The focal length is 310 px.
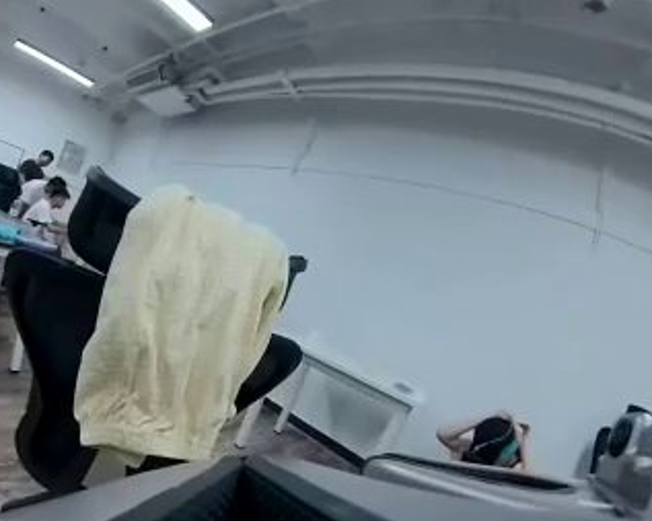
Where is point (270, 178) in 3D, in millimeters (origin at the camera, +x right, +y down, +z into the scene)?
(-517, -815, 3010)

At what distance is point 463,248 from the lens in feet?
7.152

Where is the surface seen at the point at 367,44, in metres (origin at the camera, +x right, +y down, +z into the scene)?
(0.471, -2.026, 2.777)

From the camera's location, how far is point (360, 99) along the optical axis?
112.69 inches

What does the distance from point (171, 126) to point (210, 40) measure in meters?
1.451

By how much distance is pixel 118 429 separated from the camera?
176 millimetres

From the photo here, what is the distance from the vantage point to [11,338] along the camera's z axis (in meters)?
1.364

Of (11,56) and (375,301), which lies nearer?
(375,301)

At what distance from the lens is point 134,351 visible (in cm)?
18.6

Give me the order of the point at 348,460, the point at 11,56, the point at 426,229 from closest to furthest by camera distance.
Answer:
the point at 348,460 → the point at 426,229 → the point at 11,56

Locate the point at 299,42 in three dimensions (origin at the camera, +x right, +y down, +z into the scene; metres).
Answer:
(-0.148, -2.039, 2.689)

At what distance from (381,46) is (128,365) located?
3.337m

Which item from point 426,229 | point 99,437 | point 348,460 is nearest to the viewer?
point 99,437

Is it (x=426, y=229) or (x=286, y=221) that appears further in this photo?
(x=286, y=221)

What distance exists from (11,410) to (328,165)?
2.849m

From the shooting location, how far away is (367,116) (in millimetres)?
2783

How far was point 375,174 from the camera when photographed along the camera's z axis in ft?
8.495

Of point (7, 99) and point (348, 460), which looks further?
point (7, 99)

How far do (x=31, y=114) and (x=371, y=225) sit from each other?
5.079 meters

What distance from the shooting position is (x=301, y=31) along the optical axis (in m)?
2.601

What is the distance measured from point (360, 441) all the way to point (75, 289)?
213.0 cm

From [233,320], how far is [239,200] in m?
3.037

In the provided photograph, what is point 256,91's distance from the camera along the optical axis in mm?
2841
